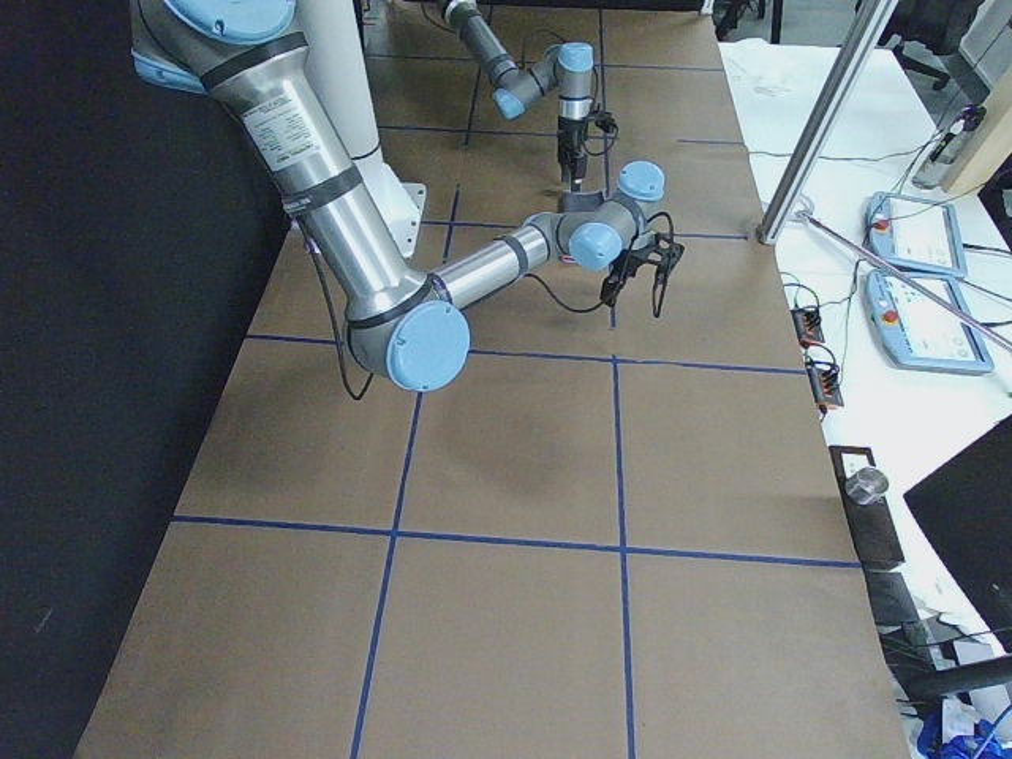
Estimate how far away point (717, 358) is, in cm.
124.5
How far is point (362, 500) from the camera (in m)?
1.058
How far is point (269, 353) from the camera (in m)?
1.240
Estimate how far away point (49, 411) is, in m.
0.839
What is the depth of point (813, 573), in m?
0.982
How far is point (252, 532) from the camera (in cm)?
102.5
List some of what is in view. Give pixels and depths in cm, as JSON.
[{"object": "aluminium frame post", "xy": [865, 30], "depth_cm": 102.6}, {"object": "small metal cup", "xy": [868, 486], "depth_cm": 108.4}, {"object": "reacher grabber stick", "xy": [804, 209], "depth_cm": 165.5}]
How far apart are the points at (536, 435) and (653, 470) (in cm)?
22.8
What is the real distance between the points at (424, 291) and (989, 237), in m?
1.712
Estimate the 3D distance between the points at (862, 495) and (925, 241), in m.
1.204
